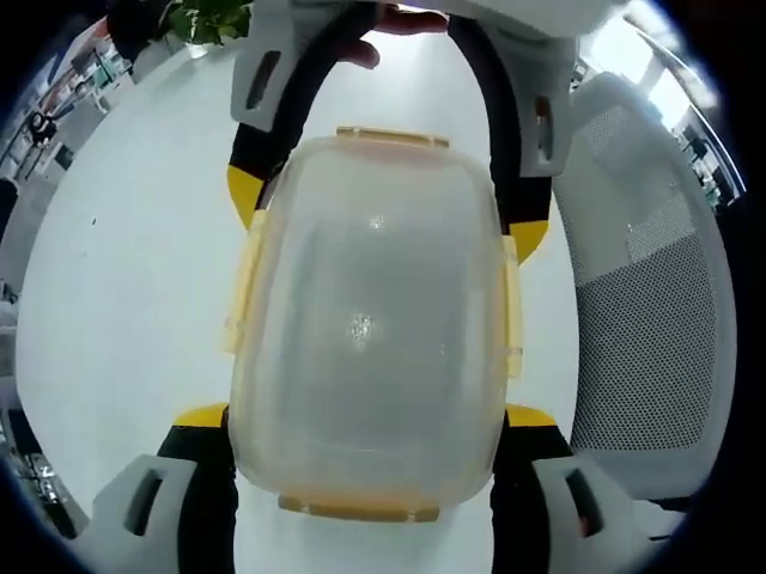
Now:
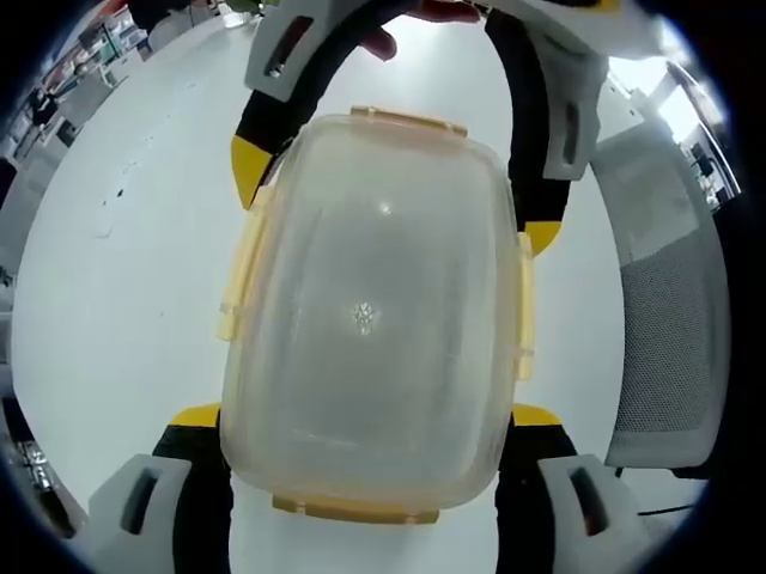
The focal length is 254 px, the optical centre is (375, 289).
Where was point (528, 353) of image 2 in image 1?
moved
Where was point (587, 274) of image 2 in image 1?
hidden
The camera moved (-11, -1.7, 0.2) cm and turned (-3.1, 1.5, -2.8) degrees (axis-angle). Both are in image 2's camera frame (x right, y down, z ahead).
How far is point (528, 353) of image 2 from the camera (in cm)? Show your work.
Same point in image 1: it moved, so can't triangulate
Depth by eye ≈ 8.3 cm
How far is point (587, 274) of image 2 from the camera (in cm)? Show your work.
Same point in image 1: hidden, so can't triangulate
Depth by eye ≈ 18.2 cm
